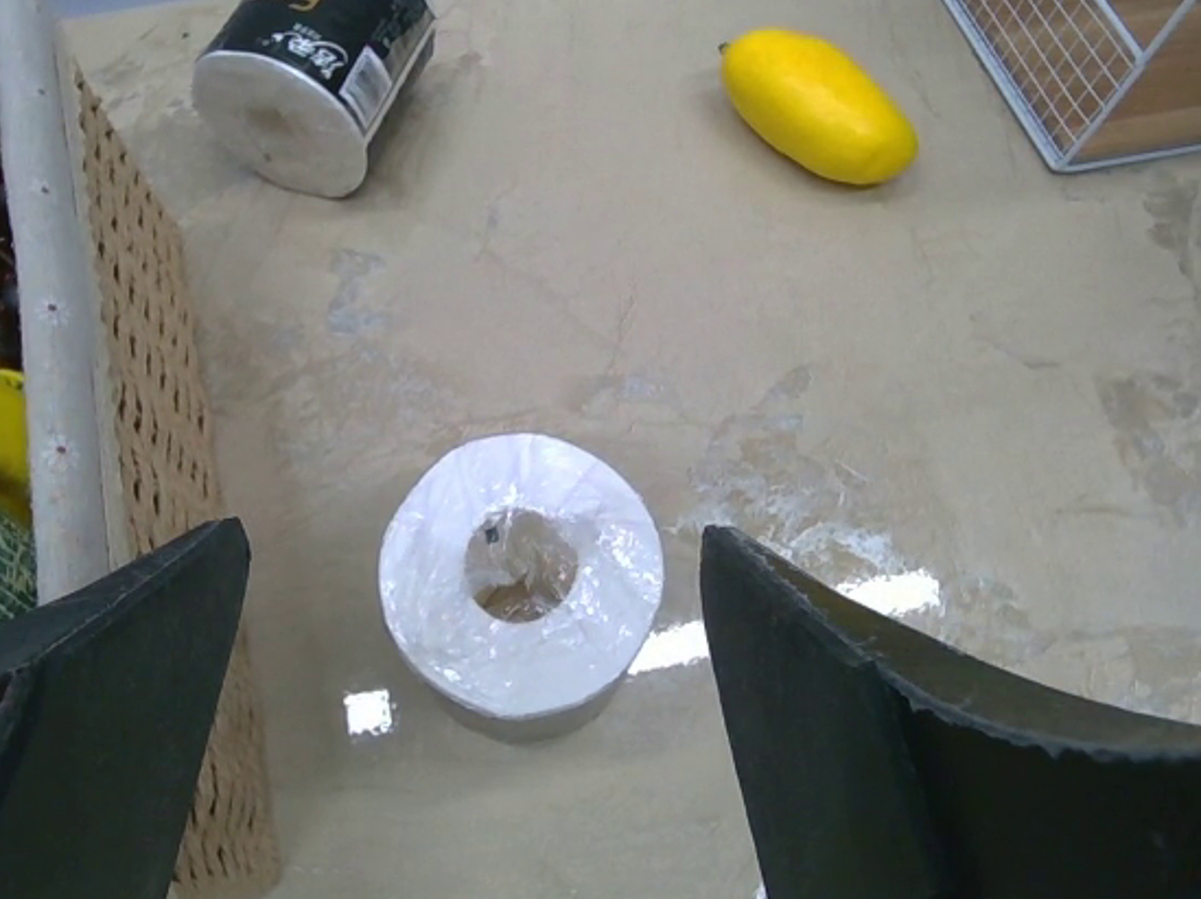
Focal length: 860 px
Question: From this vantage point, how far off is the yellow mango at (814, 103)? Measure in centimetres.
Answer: around 45.7cm

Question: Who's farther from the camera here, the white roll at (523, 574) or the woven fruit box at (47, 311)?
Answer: the white roll

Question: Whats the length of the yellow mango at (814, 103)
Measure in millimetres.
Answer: around 114mm

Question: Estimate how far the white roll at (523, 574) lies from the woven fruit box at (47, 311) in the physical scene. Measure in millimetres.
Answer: around 172mm

